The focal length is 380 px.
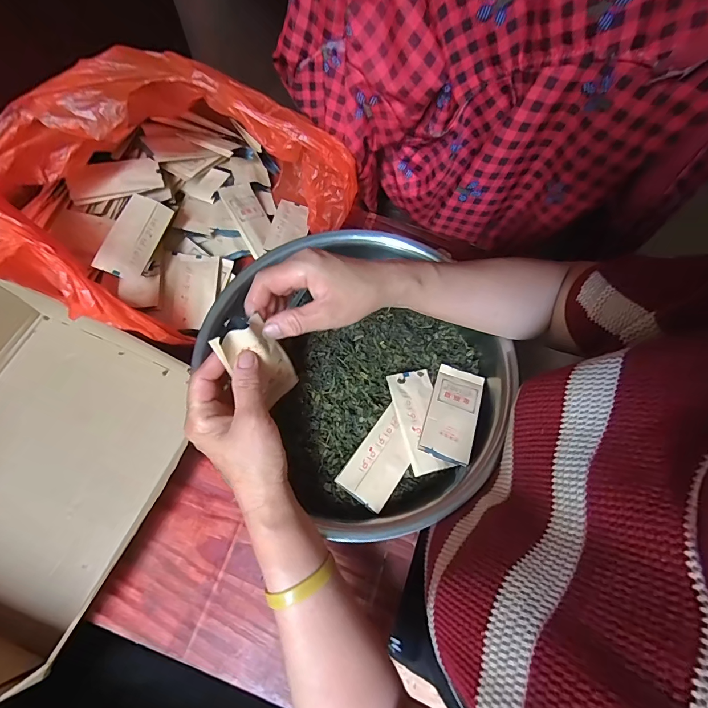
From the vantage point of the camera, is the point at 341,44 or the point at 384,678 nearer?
the point at 384,678

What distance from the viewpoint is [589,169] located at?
16.35 inches

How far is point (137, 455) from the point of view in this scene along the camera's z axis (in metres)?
0.459

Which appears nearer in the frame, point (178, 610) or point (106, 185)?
point (178, 610)

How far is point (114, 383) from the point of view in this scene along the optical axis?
1.583 ft

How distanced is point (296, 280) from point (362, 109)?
266mm

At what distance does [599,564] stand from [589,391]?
0.112 m

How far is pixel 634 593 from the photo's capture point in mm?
191

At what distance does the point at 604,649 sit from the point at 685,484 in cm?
9.2

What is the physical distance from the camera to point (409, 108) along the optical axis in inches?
16.51

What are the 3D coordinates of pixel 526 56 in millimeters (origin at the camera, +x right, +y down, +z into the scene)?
(172, -297, 381)

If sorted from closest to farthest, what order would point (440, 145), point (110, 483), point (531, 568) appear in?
point (531, 568) < point (110, 483) < point (440, 145)

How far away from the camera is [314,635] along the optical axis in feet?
0.903

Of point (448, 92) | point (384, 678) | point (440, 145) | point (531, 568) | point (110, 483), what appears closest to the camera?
point (531, 568)

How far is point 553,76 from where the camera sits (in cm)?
36.9

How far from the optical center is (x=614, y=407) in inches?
9.96

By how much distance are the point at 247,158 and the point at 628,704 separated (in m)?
0.644

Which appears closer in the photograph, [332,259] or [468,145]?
[332,259]

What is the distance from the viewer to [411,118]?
43.2 cm

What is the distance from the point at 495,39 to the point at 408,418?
1.288 ft

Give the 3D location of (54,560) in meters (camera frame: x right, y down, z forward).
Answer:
(-0.323, 0.222, 0.412)

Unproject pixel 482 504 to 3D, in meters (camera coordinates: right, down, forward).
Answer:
(0.108, 0.127, 0.322)

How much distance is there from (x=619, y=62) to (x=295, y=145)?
1.074 ft
